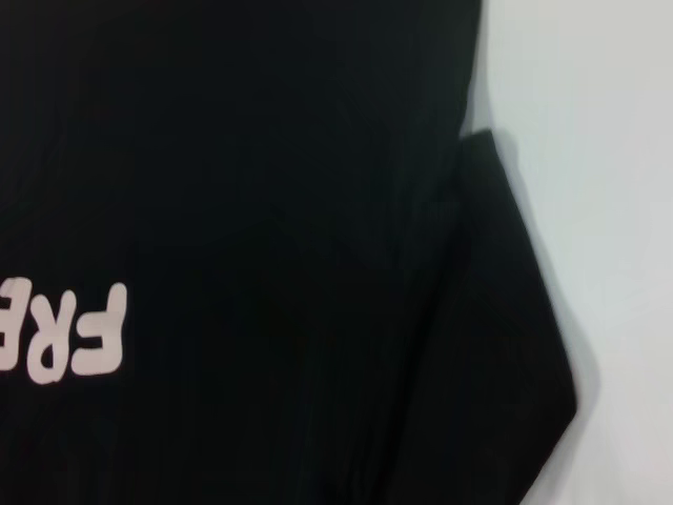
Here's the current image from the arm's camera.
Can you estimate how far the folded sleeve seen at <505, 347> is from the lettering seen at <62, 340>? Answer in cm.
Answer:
Just about 24.0 cm.
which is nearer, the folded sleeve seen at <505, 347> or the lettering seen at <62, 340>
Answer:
The folded sleeve is the nearer one.
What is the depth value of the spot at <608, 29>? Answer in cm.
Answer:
25.9 cm, roughly.
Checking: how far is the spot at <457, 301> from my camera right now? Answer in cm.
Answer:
25.2 cm.
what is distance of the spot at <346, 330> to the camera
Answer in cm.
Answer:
Looks like 27.2 cm.
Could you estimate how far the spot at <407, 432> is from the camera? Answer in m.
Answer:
Approximately 0.247 m.
